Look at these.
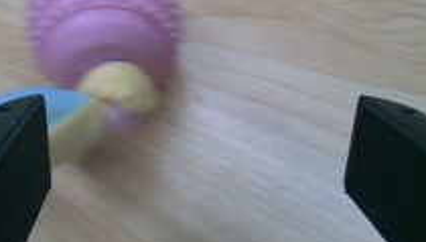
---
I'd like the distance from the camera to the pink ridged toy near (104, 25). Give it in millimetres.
I'd estimate 132 mm.
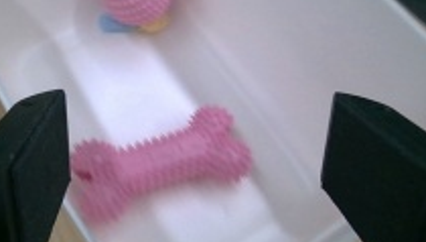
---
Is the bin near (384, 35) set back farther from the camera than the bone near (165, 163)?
no
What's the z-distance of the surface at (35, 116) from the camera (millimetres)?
Approximately 80 mm.
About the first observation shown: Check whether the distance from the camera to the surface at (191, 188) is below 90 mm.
no
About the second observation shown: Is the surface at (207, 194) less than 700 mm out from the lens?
yes
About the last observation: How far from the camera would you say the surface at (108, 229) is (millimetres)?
Roughly 289 mm from the viewpoint.
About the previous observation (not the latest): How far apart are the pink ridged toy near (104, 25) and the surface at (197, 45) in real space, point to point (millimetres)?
Roughly 65 mm.
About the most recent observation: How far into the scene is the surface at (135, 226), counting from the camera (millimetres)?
293 mm.
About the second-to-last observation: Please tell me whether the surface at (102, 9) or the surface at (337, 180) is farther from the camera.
My answer is the surface at (337, 180).
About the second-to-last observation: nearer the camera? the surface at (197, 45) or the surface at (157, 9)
The surface at (157, 9), by the look of it.
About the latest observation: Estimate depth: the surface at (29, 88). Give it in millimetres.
That's 321 mm.
